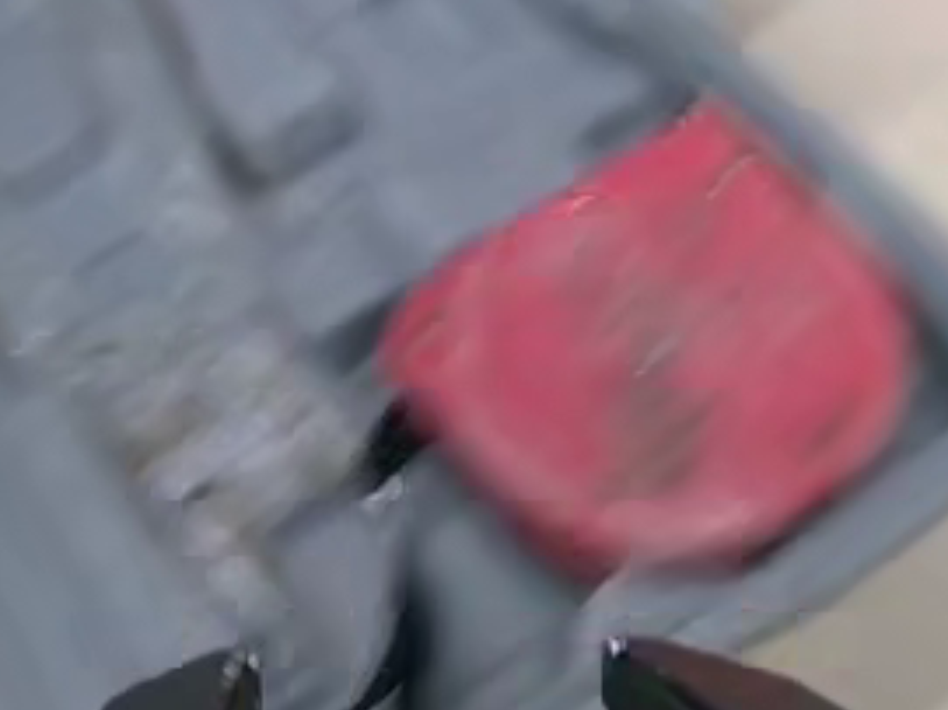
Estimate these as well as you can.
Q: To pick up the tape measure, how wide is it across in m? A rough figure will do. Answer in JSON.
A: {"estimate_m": 0.06}
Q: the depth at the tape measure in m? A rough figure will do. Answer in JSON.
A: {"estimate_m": 0.17}
